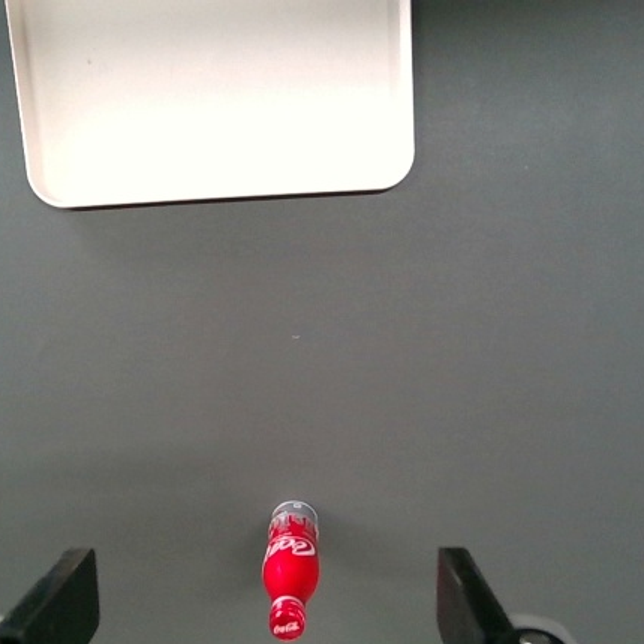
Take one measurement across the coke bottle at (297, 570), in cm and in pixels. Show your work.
Real size ≈ 5.2 cm
Edge pixels: (262, 570), (319, 570)
Size in the image = 319 - 262 = 57 px
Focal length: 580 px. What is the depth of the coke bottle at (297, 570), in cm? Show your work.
Distance = focal length × real size / size in the image = 580 × 5.2 / 57 = 52.9 cm
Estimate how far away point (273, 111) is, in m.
0.560
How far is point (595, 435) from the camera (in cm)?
61.9
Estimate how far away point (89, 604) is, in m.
0.142
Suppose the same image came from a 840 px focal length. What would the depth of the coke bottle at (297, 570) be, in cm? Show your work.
Distance = focal length × real size / size in the image = 840 × 5.2 / 57 = 76.6 cm
